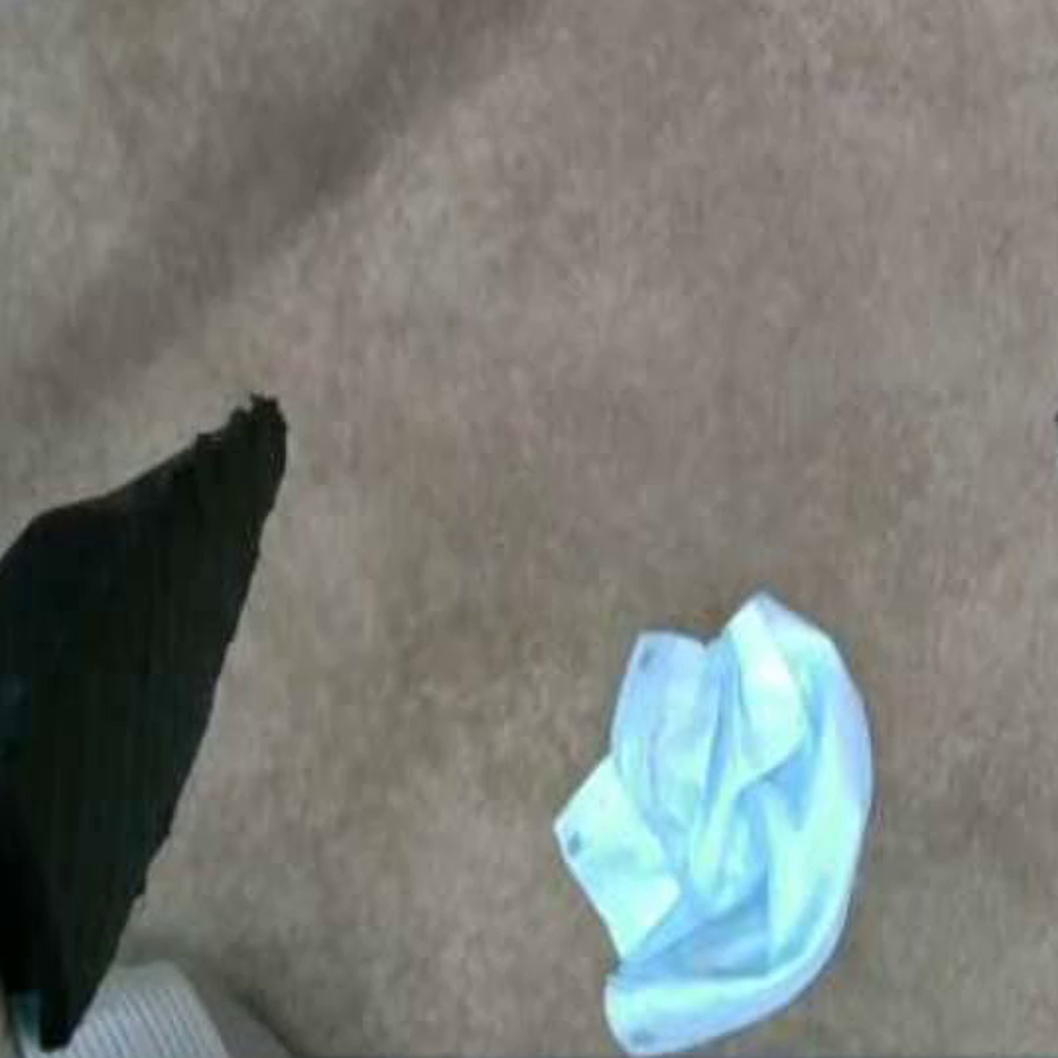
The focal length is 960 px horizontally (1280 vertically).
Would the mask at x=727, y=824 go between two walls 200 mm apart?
Yes
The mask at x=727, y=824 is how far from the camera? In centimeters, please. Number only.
31.3
